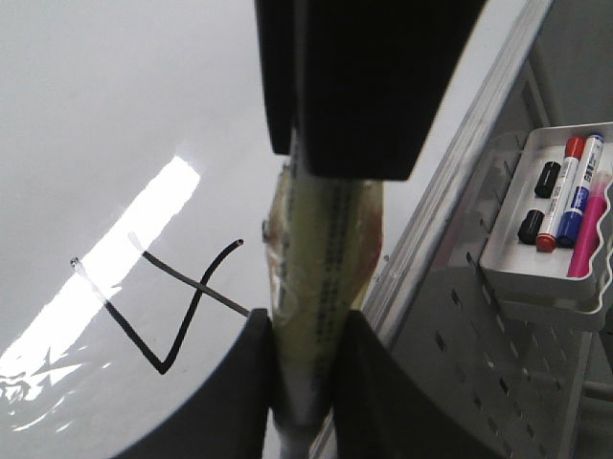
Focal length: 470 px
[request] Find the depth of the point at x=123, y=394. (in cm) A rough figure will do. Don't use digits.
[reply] twenty centimetres
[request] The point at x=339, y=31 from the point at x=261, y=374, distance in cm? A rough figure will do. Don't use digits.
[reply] six centimetres
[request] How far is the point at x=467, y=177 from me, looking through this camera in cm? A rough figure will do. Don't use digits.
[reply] twenty-nine centimetres
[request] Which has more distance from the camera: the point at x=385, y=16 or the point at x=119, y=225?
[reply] the point at x=119, y=225
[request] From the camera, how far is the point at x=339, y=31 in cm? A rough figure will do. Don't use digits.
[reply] seven centimetres
